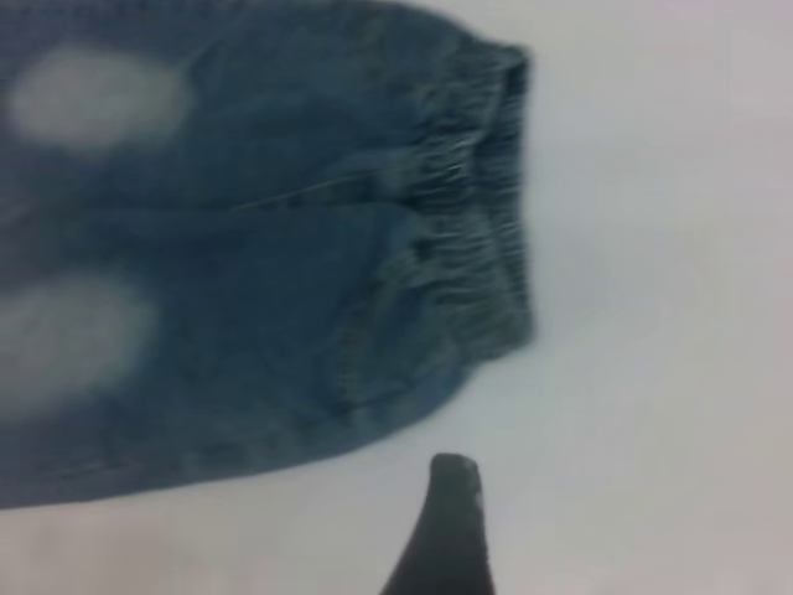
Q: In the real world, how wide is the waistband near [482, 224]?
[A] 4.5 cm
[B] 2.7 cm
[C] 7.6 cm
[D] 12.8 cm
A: C
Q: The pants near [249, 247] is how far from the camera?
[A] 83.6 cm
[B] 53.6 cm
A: B
